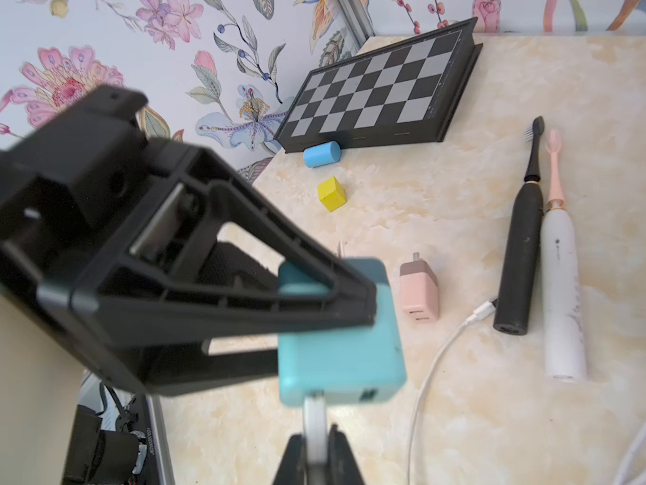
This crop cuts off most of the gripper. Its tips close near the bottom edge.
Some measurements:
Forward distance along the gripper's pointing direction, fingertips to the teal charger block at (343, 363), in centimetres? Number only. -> 1.3
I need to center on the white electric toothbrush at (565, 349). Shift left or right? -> right
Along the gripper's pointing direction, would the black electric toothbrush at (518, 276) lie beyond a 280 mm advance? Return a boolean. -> false
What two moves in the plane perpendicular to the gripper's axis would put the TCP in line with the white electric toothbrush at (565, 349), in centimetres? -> right: 17.7; down: 5.9
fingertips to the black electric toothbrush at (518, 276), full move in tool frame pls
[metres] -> right: 0.168; down: 0.033; forward: 0.177
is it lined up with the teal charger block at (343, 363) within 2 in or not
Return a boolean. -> true
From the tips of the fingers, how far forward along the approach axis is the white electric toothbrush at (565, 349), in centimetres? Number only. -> 12.0
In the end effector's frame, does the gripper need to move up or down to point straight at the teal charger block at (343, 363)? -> up
